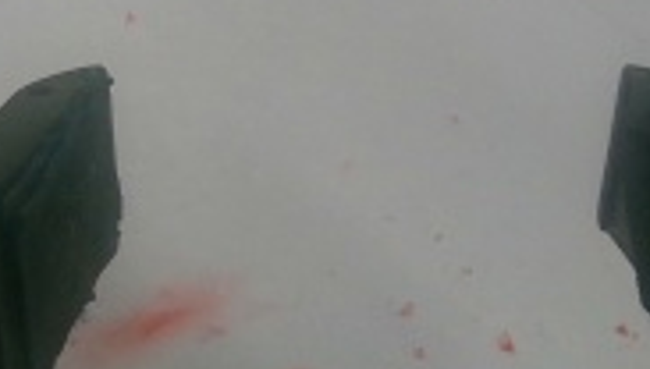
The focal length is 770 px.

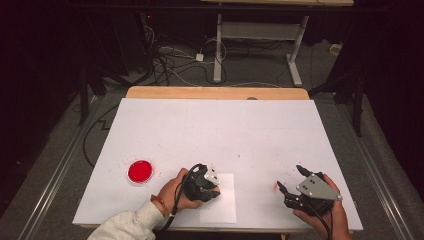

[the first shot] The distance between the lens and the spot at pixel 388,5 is 26.1 centimetres.
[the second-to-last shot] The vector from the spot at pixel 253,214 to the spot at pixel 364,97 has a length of 5.9 centimetres.
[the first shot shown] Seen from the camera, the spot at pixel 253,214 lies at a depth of 19.2 centimetres.
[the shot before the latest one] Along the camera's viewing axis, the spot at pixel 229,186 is 19.4 centimetres out.
